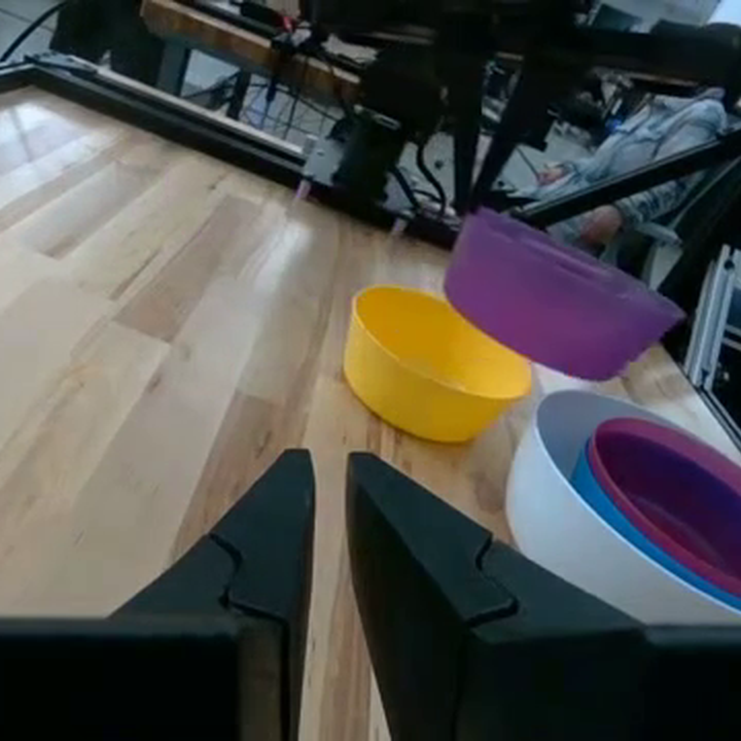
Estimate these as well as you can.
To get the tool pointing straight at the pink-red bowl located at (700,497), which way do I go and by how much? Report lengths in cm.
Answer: right 23.6 cm, then down 14.0 cm
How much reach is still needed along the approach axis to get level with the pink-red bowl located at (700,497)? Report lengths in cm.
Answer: 23.9 cm
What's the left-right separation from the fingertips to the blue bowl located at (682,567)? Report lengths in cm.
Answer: right 16.6 cm
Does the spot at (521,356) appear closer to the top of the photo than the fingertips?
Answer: yes
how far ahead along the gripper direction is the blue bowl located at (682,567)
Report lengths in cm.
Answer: 14.5 cm
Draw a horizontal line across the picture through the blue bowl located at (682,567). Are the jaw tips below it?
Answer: no
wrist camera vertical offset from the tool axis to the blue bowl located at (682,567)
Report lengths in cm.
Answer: down 11.9 cm
